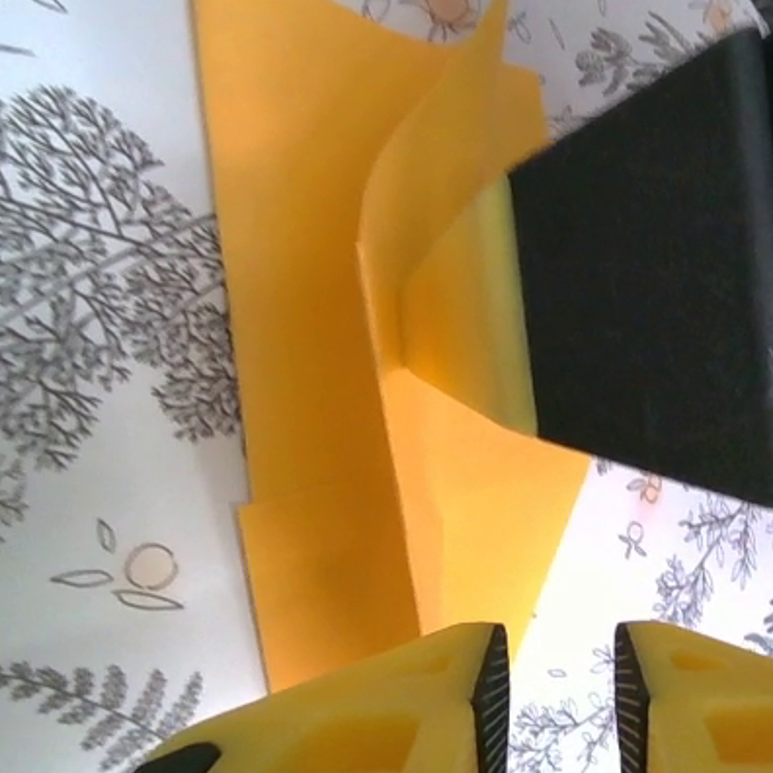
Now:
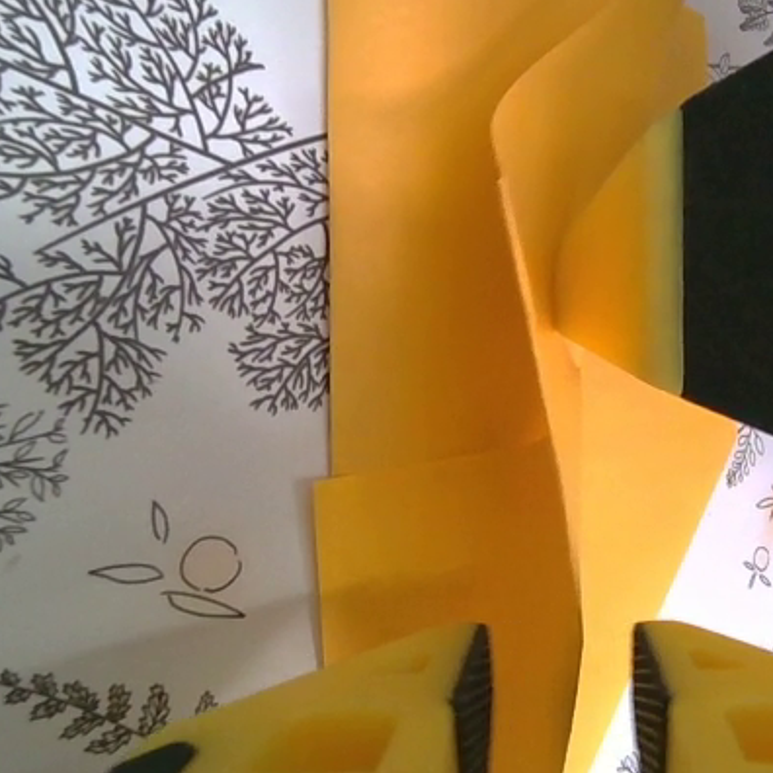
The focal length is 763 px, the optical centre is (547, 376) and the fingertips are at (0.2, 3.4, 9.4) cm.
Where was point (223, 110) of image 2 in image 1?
[132, 201]
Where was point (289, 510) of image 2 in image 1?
[213, 519]
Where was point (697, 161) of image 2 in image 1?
[529, 223]
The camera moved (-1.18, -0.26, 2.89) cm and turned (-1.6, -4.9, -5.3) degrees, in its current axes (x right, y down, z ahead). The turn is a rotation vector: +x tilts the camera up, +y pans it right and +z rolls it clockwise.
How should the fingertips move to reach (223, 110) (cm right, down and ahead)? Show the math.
Match in image 1: (132, 201)
Lens distortion: small
With the camera's turn undone = (132, 201) rotated by (1.6, 4.9, 5.3) degrees = (228, 152)
Shift in y = 152 - 110 = 42 px
Pixels from centre = 152 - 376 = -224 px
Depth = (focal length * move down - pixels from centre * move ahead) / shift = (763 * (-0.26) - (-224) * 2.89) / 42 = (-198.38 - (-647.36)) / 42 = 448.98 / 42 = 10.7 cm
Right of the camera = (x - centre x) * depth / focal length = (223 - 547) * 10.7 / 763 = -4.5 cm
Down from the camera = (y - centre y) * depth / focal length = (110 - 376) * 10.7 / 763 = -3.7 cm
Offset = (right, down, depth) - fingertips = (-4.5, -3.7, 10.7) - (0.2, 3.4, 9.4) = (-4.7, -7.1, 1.3) cm
Between the fingers? no
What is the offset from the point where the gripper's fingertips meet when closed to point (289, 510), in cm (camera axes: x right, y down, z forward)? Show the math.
Match in image 1: (213, 519)
Lens distortion: small
With the camera's turn undone = (213, 519) rotated by (1.6, 4.9, 5.3) degrees = (279, 465)
Shift in y = 465 - 510 = -45 px
Pixels from centre = 465 - 376 = 89 px
Depth = (focal length * move down - pixels from centre * move ahead) / shift = (763 * (-0.26) - 89 * 2.89) / (-45) = (-198.38 - 257.21) / (-45) = -455.59 / (-45) = 10.1 cm
Right of the camera = (x - centre x) * depth / focal length = (289 - 547) * 10.1 / 763 = -3.4 cm
Down from the camera = (y - centre y) * depth / focal length = (510 - 376) * 10.1 / 763 = 1.8 cm
Offset = (right, down, depth) - fingertips = (-3.4, 1.8, 10.1) - (0.2, 3.4, 9.4) = (-3.6, -1.6, 0.7) cm
Between the fingers? maybe
